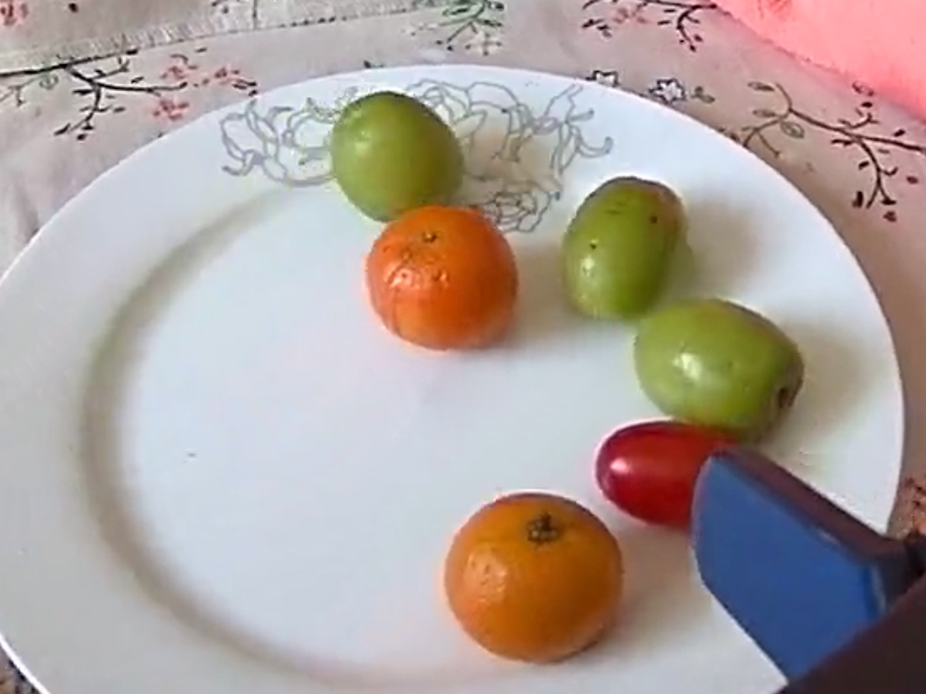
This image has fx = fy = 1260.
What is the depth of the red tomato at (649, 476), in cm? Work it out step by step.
True span ≈ 2.1 cm
Edges: (626, 513), (683, 422)
Span in pixels = sqrt((683 - 626)^2 + (513 - 422)^2) = 107 px
Depth = focal length * true span / span in pixels = 1260 * 2.1 / 107 = 24.7 cm
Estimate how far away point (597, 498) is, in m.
0.244
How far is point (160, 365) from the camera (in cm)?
28.6
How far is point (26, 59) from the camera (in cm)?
39.1
